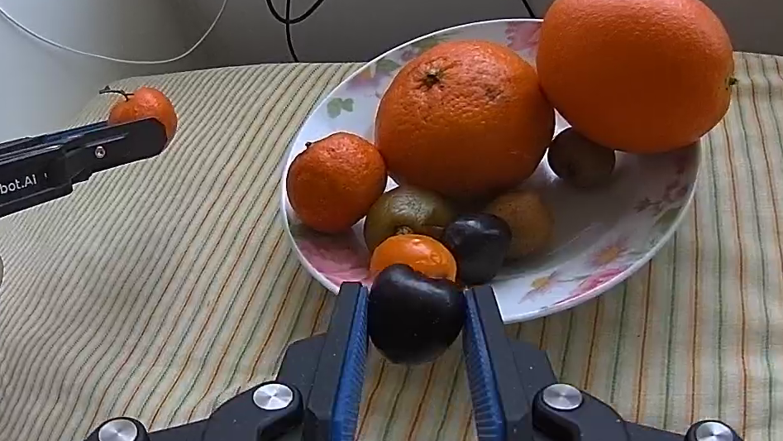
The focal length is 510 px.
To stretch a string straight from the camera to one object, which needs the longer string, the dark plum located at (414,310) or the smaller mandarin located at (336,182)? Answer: the smaller mandarin
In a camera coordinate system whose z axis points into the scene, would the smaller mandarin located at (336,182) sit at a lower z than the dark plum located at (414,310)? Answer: no
